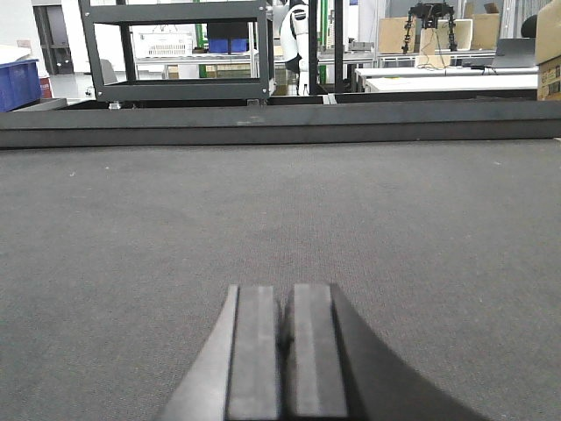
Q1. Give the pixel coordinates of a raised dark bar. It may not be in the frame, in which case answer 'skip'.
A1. (280,123)

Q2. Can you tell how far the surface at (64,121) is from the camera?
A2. approx. 99.5 centimeters

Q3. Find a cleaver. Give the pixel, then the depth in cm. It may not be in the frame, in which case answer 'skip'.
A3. skip

